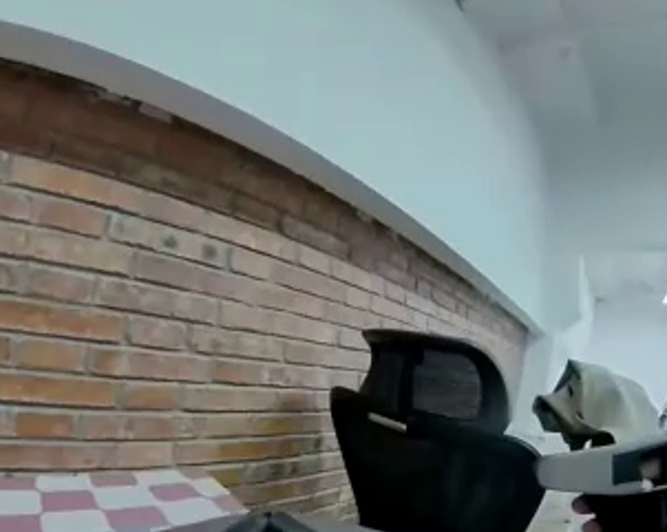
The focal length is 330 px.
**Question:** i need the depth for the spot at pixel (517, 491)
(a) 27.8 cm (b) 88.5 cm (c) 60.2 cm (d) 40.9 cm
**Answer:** d

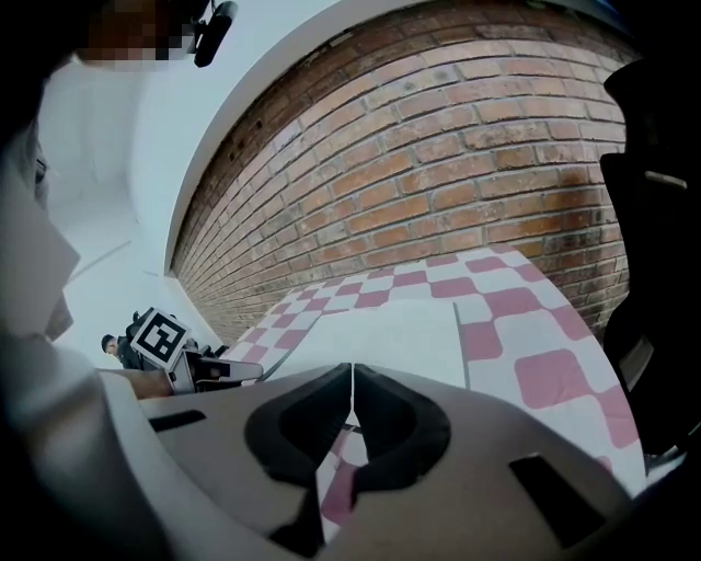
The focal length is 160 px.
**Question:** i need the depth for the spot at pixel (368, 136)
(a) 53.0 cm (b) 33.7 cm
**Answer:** b

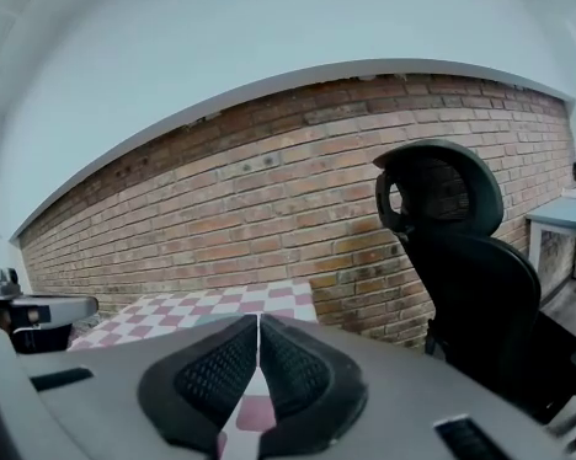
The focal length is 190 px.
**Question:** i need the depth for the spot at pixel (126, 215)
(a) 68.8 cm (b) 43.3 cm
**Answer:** a

